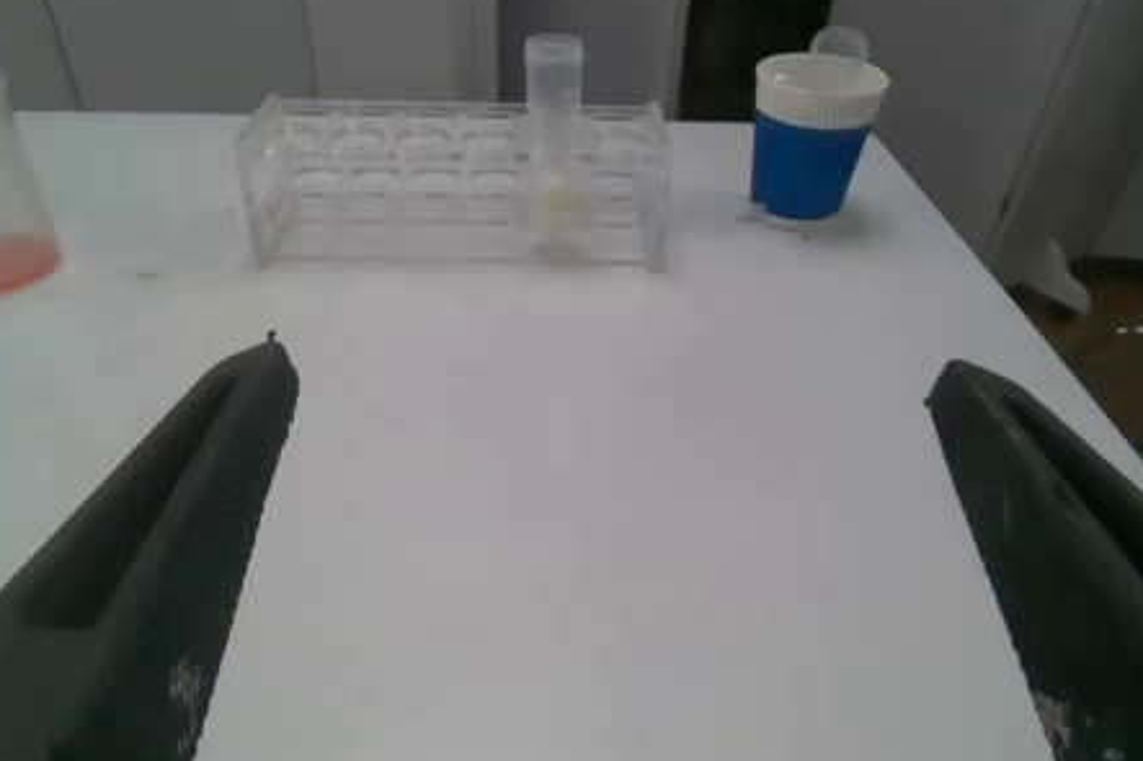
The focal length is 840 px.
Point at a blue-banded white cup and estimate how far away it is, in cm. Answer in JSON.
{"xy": [821, 88], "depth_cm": 49.5}
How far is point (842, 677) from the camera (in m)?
0.284
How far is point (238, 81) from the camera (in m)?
1.370
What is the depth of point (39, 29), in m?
1.314
